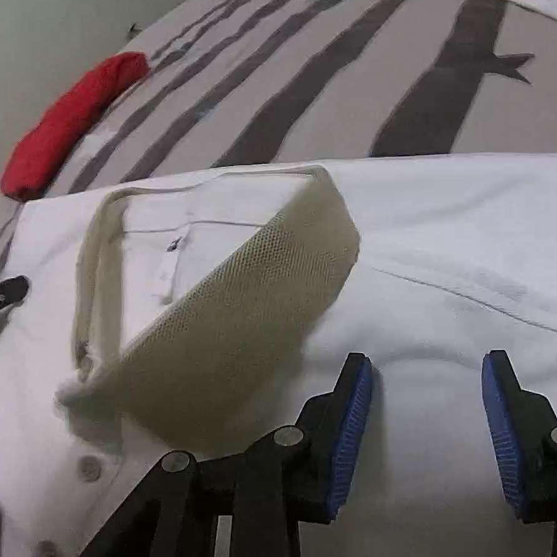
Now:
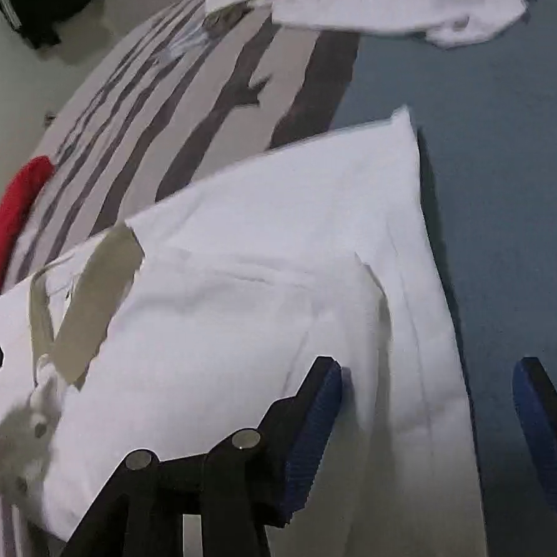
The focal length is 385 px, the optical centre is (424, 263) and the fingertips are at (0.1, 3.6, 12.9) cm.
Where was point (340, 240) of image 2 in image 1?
out of view
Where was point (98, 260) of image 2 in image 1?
[301, 219]
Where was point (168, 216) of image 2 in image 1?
[431, 188]
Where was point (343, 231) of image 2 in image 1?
out of view
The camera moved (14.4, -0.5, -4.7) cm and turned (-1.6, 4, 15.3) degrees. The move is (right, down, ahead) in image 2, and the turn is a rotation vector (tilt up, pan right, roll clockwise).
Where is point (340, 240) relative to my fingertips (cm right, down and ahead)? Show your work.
Same point in image 1: out of view, so can't triangulate
Depth by eye ≈ 16.1 cm
Right of the camera = (x - centre x) · depth / focal length = (340 - 424) · 16.1 / 385 = -3.5 cm
Down from the camera = (y - centre y) · depth / focal length = (240 - 263) · 16.1 / 385 = -1.0 cm
Offset = (right, down, depth) - fingertips = (-3.5, -1.0, 16.1) - (0.1, 3.6, 12.9) = (-3.6, -4.6, 3.2) cm
Between the fingers? no
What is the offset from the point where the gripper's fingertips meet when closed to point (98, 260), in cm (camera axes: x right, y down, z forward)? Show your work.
Same point in image 1: (301, 219)
Lens distortion: too large to triangulate
Depth by eye ≈ 17.4 cm
Right of the camera ≈ -20.1 cm
Down from the camera ≈ -0.2 cm
Offset = (right, down, depth) - fingertips = (-20.1, -0.2, 17.4) - (0.1, 3.6, 12.9) = (-20.2, -3.8, 4.5) cm
Between the fingers? no
